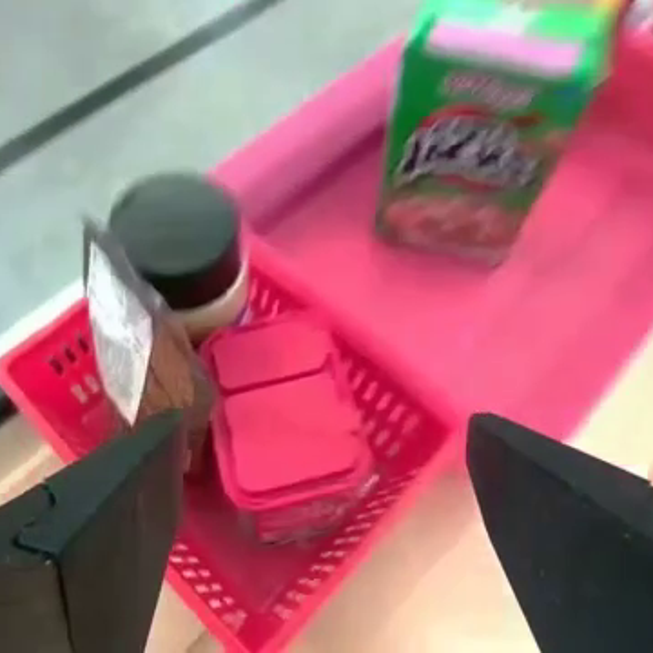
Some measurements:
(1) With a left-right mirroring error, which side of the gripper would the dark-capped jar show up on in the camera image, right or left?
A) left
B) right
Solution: B
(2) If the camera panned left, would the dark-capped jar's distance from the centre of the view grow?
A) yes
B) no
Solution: B
